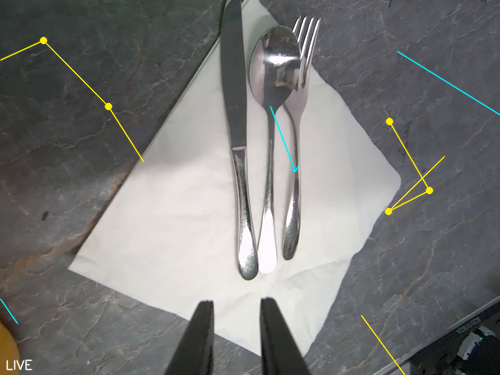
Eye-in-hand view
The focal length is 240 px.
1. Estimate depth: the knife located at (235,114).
163 millimetres
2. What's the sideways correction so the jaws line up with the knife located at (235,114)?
right by 5 millimetres
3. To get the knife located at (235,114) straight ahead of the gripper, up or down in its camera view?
up
